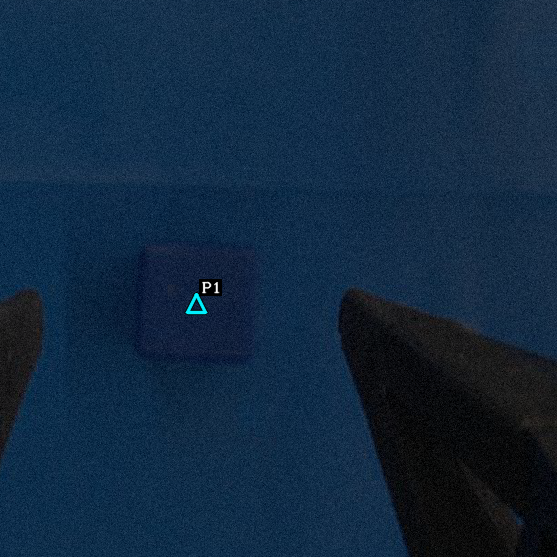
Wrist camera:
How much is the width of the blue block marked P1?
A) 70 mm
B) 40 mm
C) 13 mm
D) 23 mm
B) 40 mm
